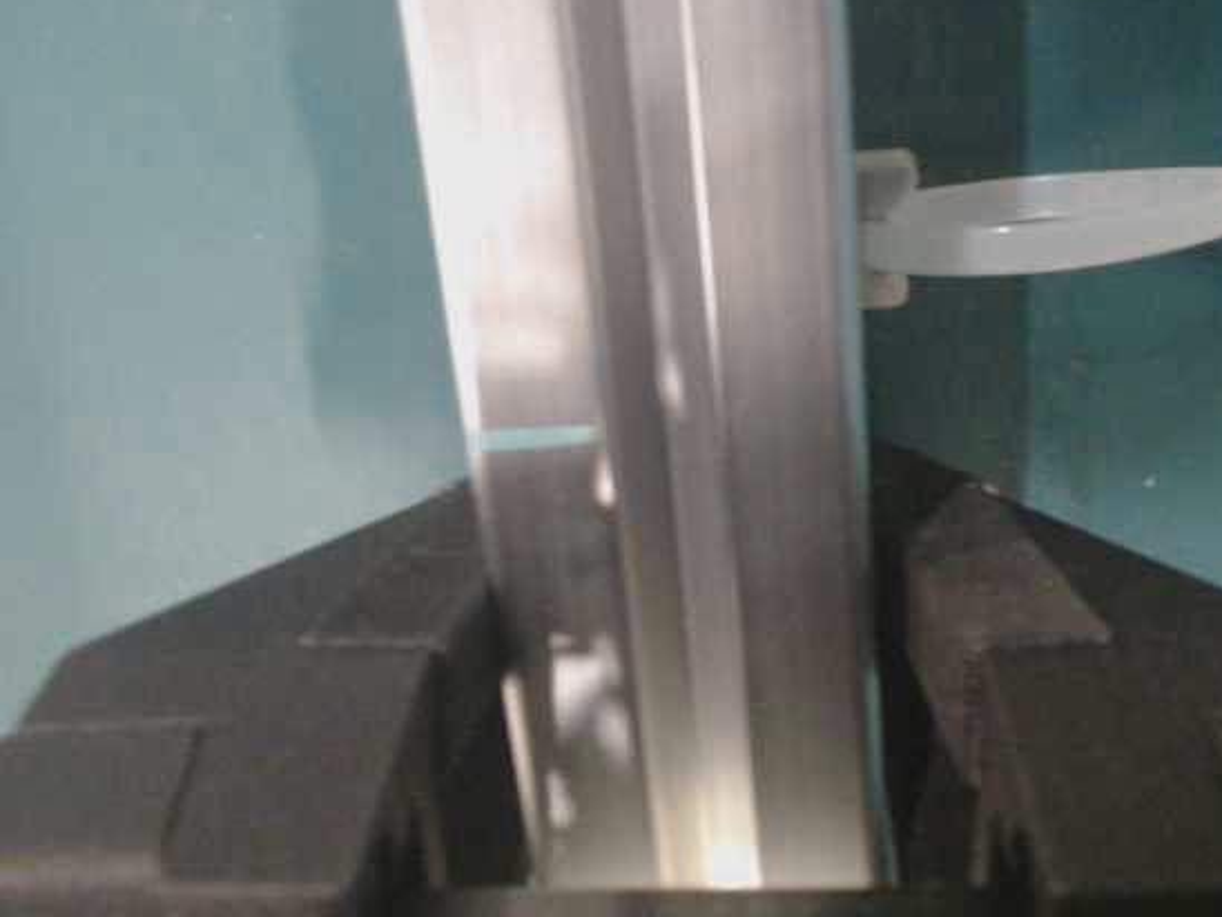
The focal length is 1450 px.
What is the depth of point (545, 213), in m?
0.108
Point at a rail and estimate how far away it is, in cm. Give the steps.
Location: (645, 295)
Edge pixels: (456, 377), (859, 354)
Size in the image = √((859 − 456)² + (377 − 354)²) = 404 px
Physical size ≈ 3.1 cm
Distance = focal length × physical size / size in the image = 1450 × 3.1 / 404 = 11.1 cm
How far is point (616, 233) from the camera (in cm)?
10.9
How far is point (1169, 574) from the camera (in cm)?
10.3
